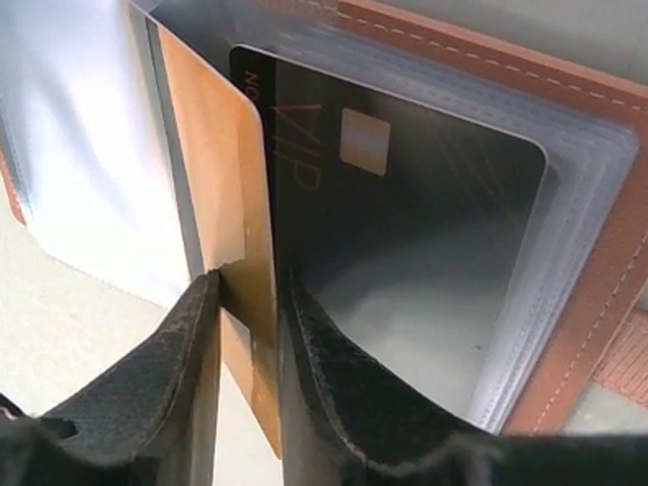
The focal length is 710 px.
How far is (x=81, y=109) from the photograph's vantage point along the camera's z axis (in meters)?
0.16

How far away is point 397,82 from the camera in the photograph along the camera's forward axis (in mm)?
111

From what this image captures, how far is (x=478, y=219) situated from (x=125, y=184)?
0.09 m

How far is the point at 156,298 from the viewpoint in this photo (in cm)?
19.5

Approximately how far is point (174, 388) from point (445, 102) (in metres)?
0.06

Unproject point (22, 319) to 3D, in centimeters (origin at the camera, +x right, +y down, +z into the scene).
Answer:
(-12.0, 3.0, 27.2)

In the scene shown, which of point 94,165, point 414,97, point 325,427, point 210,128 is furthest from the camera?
point 94,165

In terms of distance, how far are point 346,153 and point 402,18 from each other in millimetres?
24

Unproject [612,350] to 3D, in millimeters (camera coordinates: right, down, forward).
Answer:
(52, 20, 136)

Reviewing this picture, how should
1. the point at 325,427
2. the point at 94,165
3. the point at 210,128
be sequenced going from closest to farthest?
the point at 325,427, the point at 210,128, the point at 94,165

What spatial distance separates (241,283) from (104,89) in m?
0.05

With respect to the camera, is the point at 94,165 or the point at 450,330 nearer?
the point at 450,330

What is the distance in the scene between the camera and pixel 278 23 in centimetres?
11.8

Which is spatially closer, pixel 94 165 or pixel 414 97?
pixel 414 97

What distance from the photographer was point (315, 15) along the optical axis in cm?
11.7

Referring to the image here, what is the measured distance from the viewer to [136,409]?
0.256 ft

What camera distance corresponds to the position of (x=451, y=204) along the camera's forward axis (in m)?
0.12

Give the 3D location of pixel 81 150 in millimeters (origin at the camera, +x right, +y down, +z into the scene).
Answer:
(-59, -22, 165)

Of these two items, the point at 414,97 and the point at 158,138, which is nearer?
the point at 414,97

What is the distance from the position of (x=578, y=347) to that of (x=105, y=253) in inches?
4.73

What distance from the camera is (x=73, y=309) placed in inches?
9.54

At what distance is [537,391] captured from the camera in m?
0.14

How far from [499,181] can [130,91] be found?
8.0cm
